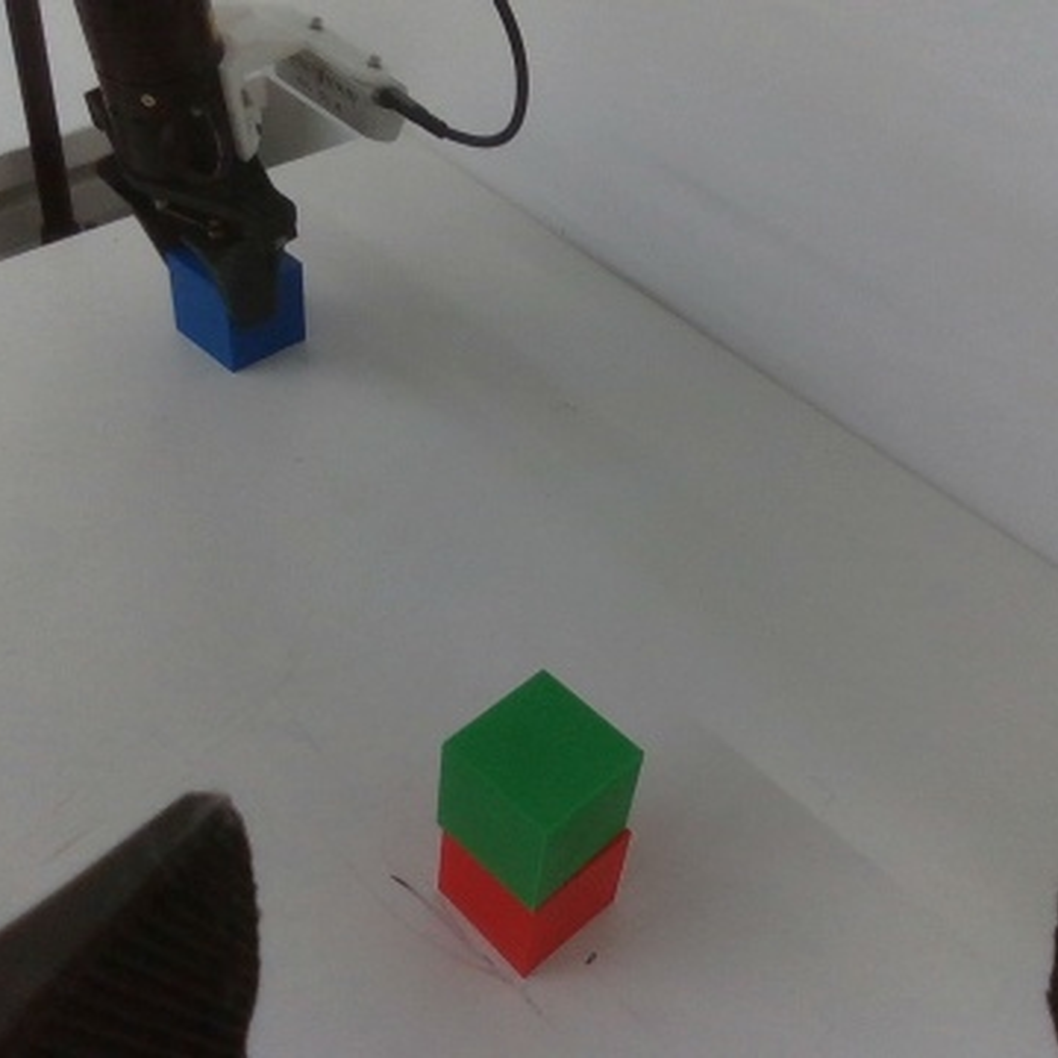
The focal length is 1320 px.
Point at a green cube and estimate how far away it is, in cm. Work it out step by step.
Position in the image: (539, 783)
Endpoints: (470, 853), (598, 715)
Size in the image = sqrt((598 - 470)**2 + (853 - 715)**2) = 188 px
Actual size ~ 6.8 cm
Distance from the camera = focal length * actual size / size in the image = 1320 * 6.8 / 188 = 47.7 cm
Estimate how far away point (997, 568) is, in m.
0.698
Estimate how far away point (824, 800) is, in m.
0.578
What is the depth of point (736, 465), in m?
0.730
